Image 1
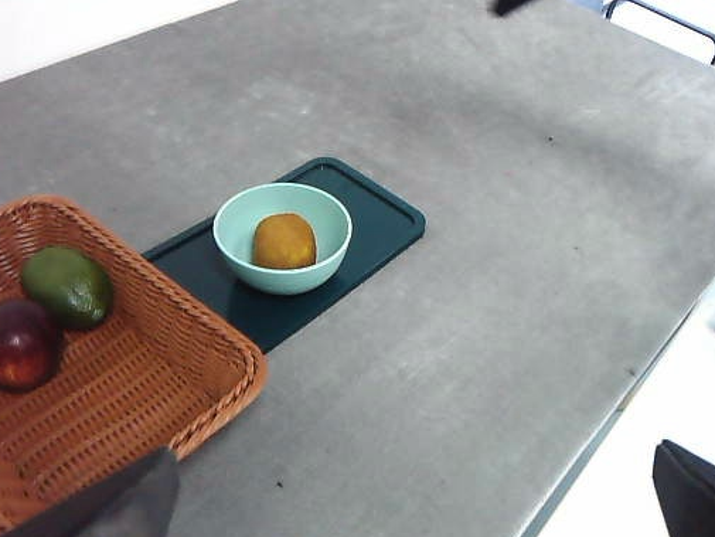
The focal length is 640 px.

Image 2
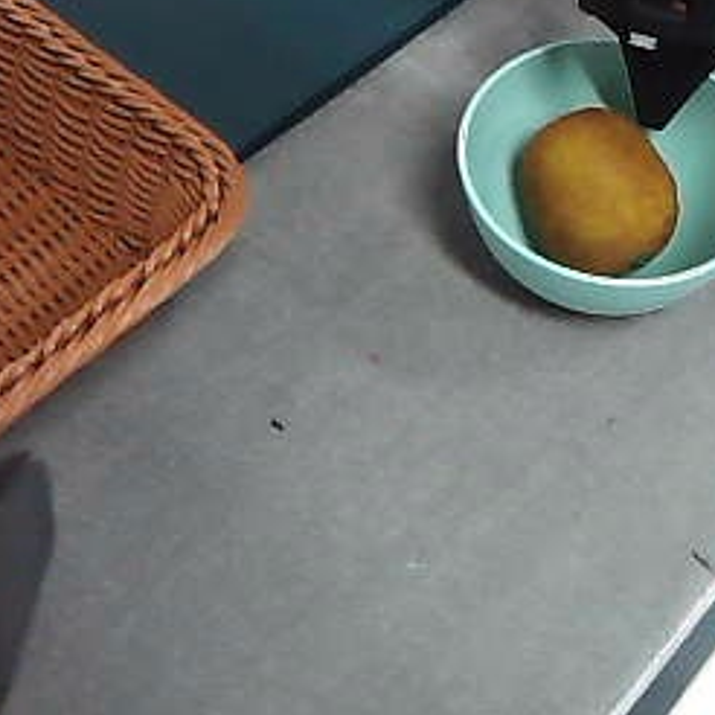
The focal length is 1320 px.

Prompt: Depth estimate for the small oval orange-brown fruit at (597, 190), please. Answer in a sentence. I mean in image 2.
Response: The camera sees the small oval orange-brown fruit at (597, 190) at a depth of 50.2 cm.

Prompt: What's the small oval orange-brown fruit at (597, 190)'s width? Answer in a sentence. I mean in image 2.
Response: The real width of the small oval orange-brown fruit at (597, 190) is roughly 6.3 cm.

